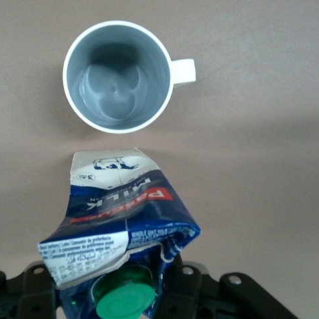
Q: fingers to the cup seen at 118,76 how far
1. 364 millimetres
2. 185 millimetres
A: 2
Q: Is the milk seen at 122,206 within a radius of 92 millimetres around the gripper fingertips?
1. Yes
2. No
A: 1
